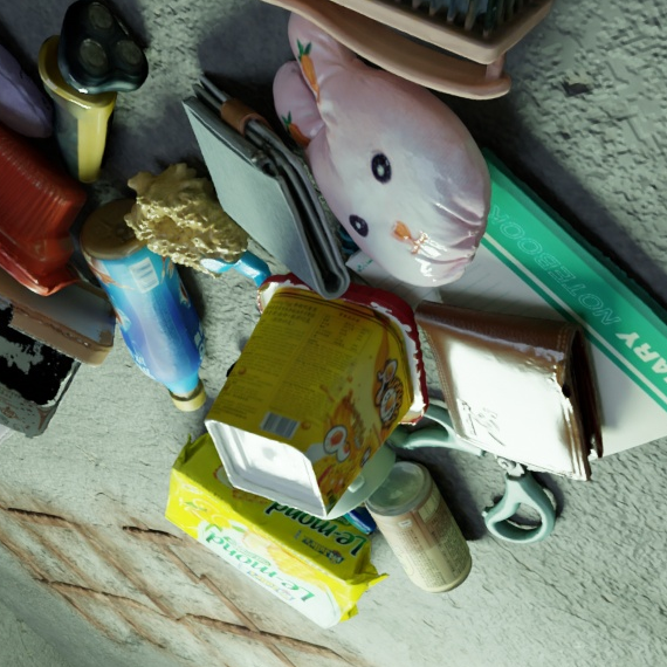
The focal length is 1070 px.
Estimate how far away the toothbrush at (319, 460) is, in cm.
94.3
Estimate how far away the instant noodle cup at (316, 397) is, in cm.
68.8
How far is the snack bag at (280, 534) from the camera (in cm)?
109.2
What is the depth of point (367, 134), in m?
0.538
